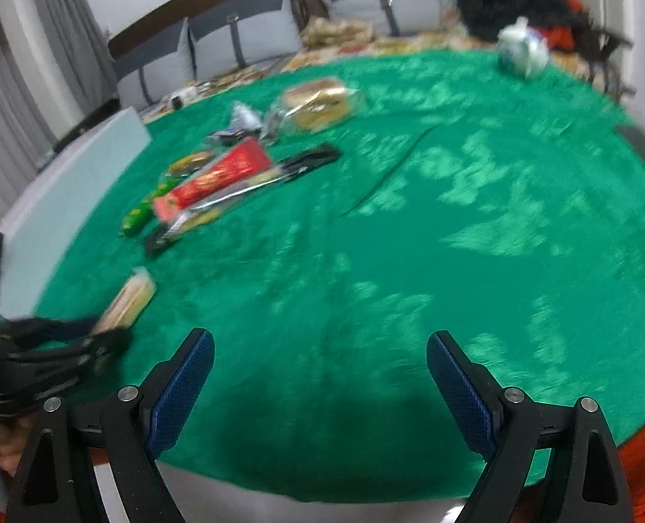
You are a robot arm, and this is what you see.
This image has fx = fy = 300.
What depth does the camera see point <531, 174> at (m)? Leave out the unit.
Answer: 0.203
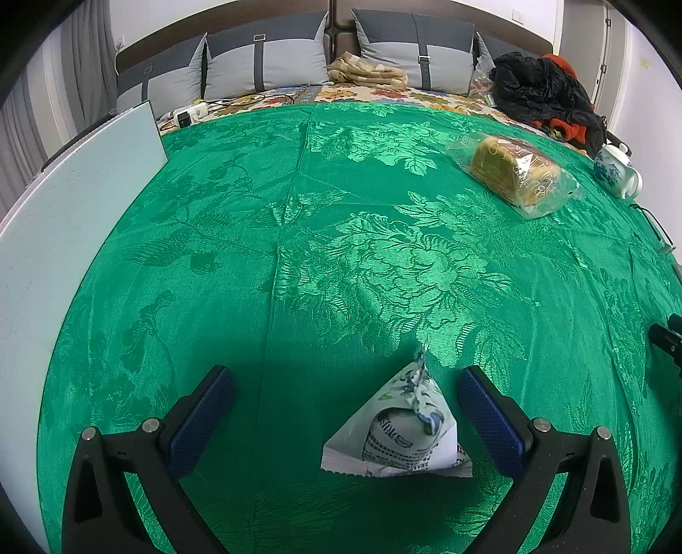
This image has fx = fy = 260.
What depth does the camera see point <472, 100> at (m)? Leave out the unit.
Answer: 0.820
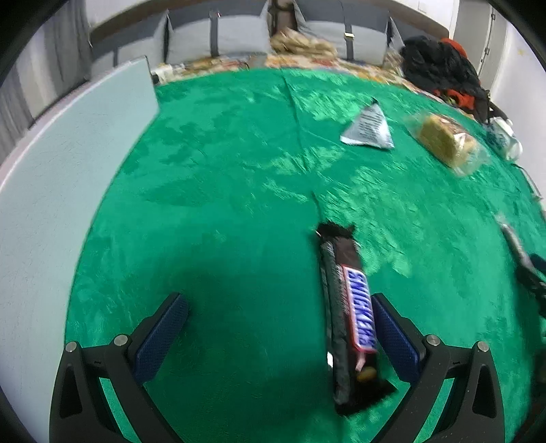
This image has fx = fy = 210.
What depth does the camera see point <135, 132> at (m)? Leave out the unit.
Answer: 0.194
